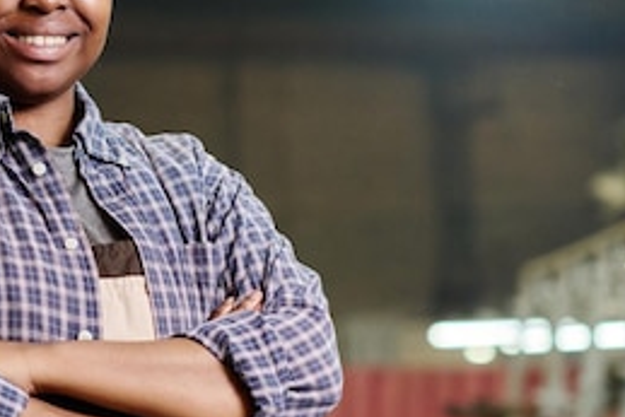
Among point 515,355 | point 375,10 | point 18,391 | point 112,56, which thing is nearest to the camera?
point 18,391

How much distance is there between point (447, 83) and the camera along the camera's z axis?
14.9 m

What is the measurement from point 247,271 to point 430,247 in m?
13.7

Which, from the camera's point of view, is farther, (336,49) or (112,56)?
(336,49)

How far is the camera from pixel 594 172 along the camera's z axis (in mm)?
15299

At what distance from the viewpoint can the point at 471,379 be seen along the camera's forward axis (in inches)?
523

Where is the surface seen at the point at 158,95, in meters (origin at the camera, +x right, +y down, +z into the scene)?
(-0.42, -0.31, 5.93)

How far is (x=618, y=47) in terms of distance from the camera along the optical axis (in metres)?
15.0

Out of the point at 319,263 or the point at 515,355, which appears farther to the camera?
the point at 319,263

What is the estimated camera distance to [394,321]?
14726mm

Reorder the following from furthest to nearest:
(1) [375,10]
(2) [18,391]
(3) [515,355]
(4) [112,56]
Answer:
(1) [375,10]
(3) [515,355]
(4) [112,56]
(2) [18,391]

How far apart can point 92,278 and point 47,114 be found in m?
0.15

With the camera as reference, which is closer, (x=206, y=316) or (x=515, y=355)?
(x=206, y=316)

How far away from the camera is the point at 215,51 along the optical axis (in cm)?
1418

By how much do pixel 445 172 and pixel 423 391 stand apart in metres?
2.39

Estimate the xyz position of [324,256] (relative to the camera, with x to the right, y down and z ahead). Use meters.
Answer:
(0.08, 0.32, 14.89)

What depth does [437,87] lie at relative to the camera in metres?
14.9

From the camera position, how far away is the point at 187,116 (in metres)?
12.5

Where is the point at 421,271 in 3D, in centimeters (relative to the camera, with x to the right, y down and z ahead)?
(75, 44, 1540)

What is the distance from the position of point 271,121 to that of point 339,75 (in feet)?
2.81

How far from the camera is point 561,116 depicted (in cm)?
1552

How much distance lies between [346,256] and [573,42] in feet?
6.90

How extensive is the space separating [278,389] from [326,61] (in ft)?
43.6
